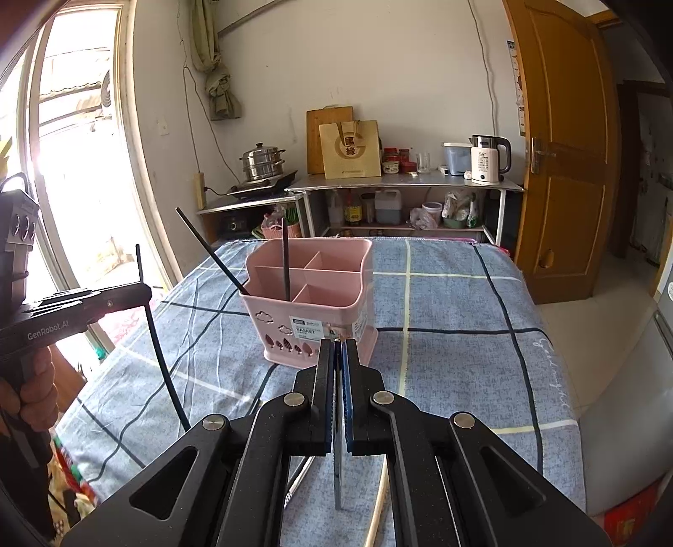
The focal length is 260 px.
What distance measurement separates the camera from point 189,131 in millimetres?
1233

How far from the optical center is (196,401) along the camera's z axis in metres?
0.286

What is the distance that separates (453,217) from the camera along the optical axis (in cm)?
141.6

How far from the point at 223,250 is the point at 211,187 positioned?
1.096 m

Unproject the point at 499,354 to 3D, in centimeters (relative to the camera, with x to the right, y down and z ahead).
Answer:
(21.9, 9.5, 28.4)

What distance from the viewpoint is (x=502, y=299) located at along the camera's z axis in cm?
36.9

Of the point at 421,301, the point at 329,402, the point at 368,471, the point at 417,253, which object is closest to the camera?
the point at 329,402

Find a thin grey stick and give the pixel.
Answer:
(337, 476)

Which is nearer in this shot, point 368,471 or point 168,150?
point 368,471

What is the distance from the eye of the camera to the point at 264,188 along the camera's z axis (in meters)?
1.300

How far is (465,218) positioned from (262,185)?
47.35 inches

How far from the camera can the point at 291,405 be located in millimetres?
74

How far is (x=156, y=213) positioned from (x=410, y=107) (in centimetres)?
161.8

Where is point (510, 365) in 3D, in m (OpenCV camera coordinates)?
(0.224, 0.105, 0.262)

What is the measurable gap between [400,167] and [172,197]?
135.2 cm

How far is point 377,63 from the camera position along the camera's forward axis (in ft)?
3.752

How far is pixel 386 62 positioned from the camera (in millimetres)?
1128

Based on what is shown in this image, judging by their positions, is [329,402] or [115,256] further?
[115,256]
